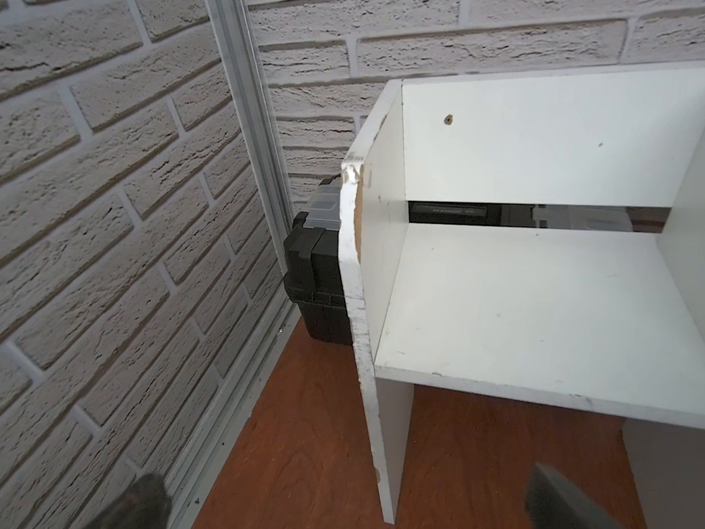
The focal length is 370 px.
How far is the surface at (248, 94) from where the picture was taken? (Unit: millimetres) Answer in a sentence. The camera sees the surface at (248, 94) at a depth of 543 mm.
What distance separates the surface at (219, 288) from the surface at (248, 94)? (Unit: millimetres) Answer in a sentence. The Euclidean distance from the surface at (219, 288) to the surface at (248, 94) measures 267 mm.
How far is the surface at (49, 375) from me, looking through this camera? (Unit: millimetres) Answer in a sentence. The distance between the camera and the surface at (49, 375) comes out to 335 mm.
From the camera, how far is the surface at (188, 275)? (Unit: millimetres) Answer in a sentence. The depth of the surface at (188, 275) is 490 mm.
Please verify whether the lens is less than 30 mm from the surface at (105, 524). No.
